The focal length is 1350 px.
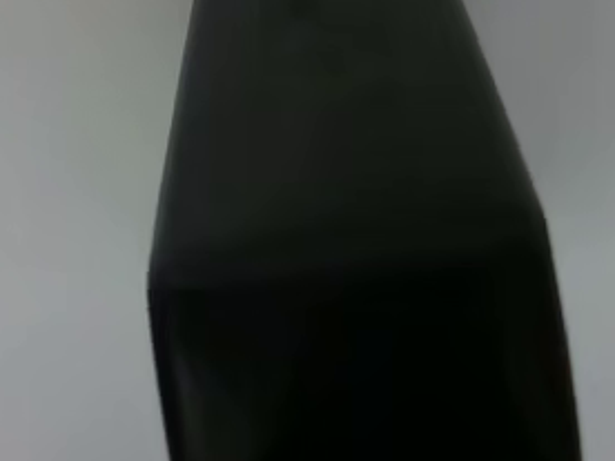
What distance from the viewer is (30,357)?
9.35 inches

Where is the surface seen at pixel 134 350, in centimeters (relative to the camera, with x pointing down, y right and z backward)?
(2.1, -3.0, -23.7)

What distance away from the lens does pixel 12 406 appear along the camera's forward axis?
0.242 metres

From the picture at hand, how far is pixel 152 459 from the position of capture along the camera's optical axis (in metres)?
0.247

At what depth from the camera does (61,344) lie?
0.236 meters

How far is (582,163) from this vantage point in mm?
221

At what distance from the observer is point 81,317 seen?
0.234m

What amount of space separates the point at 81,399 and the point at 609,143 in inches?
4.00

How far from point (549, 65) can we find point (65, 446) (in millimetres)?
109

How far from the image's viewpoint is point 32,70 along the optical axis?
0.213 metres

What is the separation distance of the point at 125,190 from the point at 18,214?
1.8 centimetres

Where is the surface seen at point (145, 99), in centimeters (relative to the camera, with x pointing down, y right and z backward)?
(-2.1, -2.6, -21.5)

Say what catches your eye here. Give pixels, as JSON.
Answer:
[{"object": "dark green pump bottle", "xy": [339, 259]}]

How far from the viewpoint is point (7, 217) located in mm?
225
